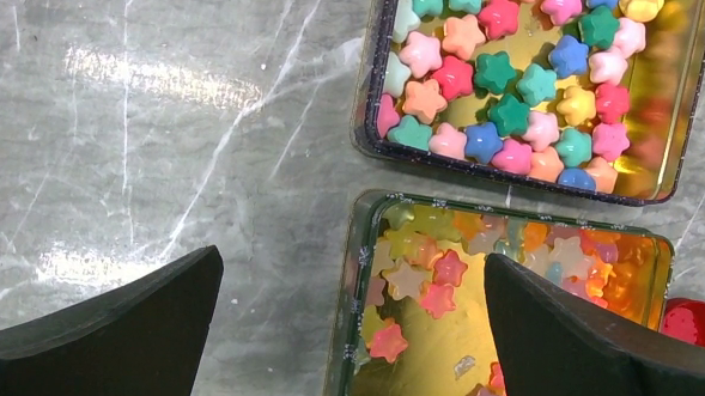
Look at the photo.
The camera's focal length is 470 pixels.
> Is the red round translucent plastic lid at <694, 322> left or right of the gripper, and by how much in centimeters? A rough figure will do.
23 cm to the right.
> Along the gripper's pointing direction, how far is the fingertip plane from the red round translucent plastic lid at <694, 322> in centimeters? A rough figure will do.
6 cm.
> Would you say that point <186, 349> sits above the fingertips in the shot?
No.
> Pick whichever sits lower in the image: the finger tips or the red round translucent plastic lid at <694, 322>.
The red round translucent plastic lid at <694, 322>.
